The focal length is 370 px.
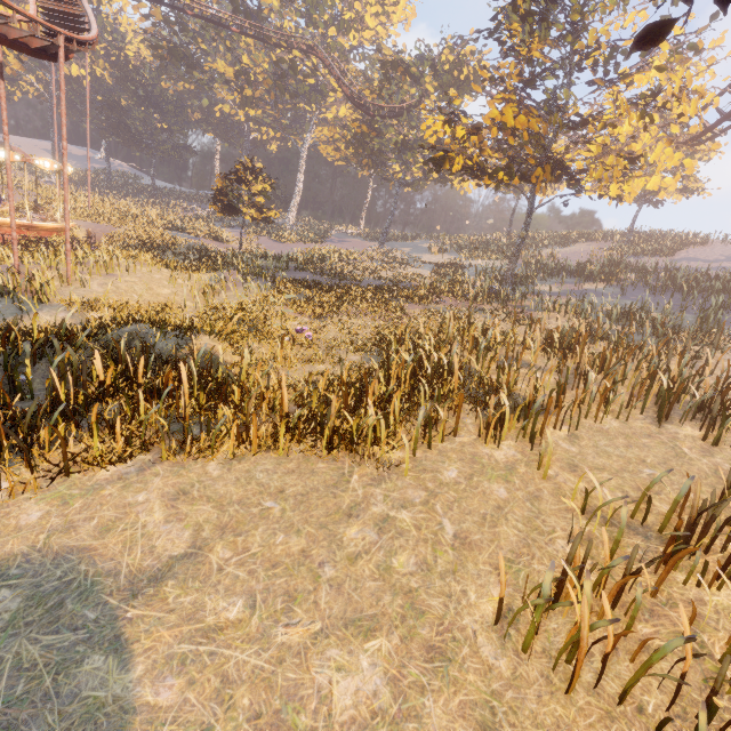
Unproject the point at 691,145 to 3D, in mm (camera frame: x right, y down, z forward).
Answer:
(22486, -15161, 25203)

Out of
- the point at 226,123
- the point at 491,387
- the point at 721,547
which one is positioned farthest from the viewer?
the point at 226,123

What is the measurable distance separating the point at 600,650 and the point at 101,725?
16.6 ft

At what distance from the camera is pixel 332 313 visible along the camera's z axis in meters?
17.0

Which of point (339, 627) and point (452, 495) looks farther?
point (452, 495)

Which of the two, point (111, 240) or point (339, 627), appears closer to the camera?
point (339, 627)

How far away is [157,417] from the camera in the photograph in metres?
6.62

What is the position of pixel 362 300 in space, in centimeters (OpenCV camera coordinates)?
(-15, -343, 1945)

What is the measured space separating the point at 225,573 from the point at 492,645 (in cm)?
332

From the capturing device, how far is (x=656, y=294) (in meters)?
22.0

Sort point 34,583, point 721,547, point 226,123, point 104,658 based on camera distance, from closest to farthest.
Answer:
1. point 104,658
2. point 34,583
3. point 721,547
4. point 226,123

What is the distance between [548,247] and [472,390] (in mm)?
37405

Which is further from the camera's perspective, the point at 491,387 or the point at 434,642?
the point at 491,387

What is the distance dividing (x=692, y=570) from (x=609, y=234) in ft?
146

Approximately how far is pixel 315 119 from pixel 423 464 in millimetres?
56955

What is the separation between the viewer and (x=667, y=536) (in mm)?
5676

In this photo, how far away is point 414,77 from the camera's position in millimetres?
35969

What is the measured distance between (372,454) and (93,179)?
274 ft

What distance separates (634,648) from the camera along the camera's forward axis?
4.15m

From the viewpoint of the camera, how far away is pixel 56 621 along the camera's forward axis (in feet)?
13.0

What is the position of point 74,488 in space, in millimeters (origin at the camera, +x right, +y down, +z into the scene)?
(-4489, 1896, 5645)

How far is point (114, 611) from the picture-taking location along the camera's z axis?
13.6 ft

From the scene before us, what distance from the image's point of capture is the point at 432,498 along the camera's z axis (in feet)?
20.4
